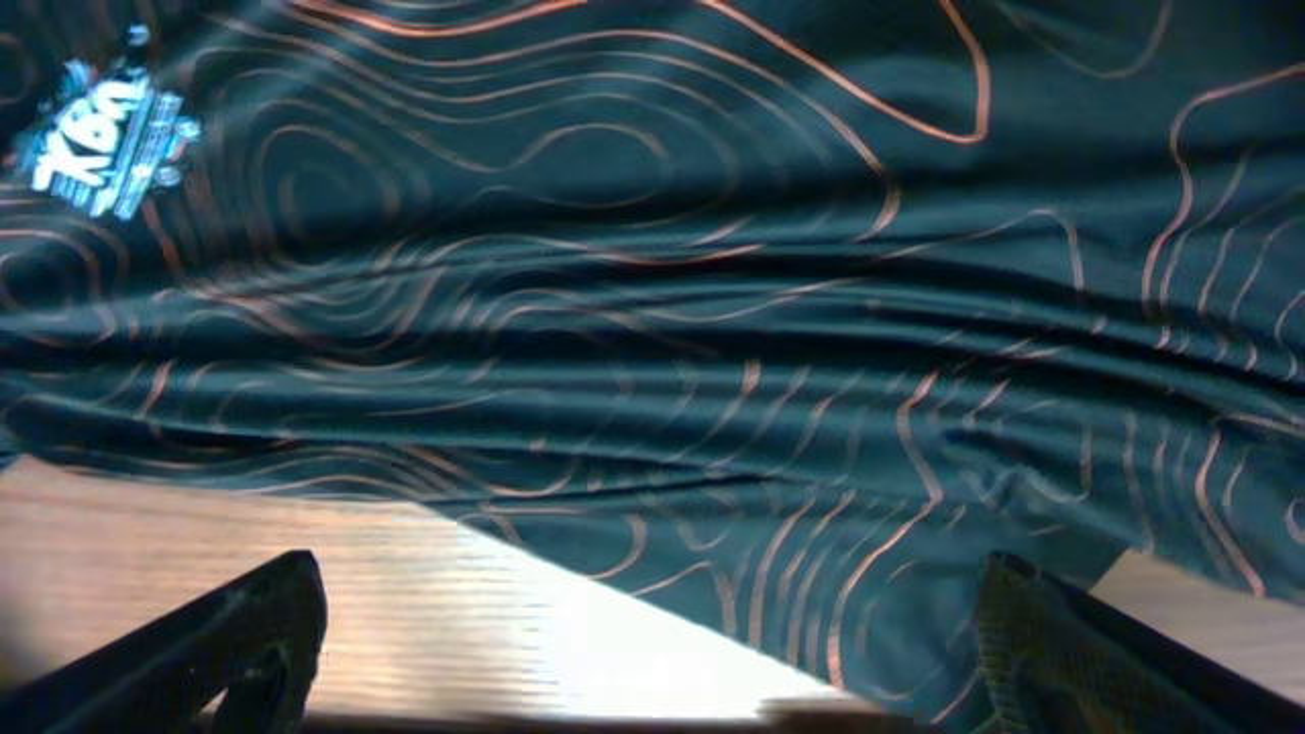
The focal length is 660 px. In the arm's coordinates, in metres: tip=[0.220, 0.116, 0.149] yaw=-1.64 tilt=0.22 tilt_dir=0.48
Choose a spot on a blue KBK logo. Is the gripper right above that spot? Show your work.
Blue KBK logo: at (102, 151)
Where the gripper would land: (700, 353)
Offset right in the picture ≈ -0.236 m
Offset up in the picture ≈ 0.077 m
Picture right, in the arm's axes = (cos(yaw), sin(yaw)) = (cos(-1.64), sin(-1.64)) = (-0.069, -0.998)
Picture up, in the arm's axes = (-sin(yaw), cos(yaw)) = (0.998, -0.069)
Move = offset right · picture right + offset up · picture up = -0.236 · (-0.069, -0.998) + 0.077 · (0.998, -0.069) = (0.093, 0.230) m
Goal = tip + move = (0.220, 0.116) + (0.093, 0.230) = (0.313, 0.346) m
Distance to move = √(0.093² + 0.230²) = 0.248 m
Lined up (within 0.02 m)? 0.248 ≥ 0.02, so no
